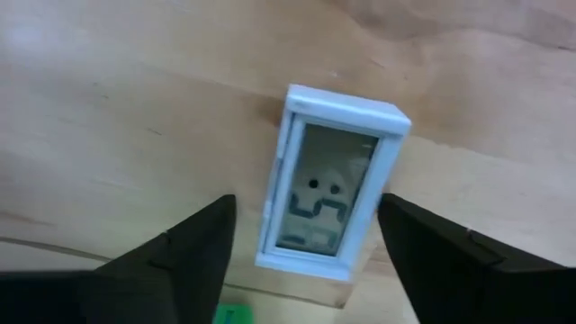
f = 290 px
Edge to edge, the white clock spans 1.4in.
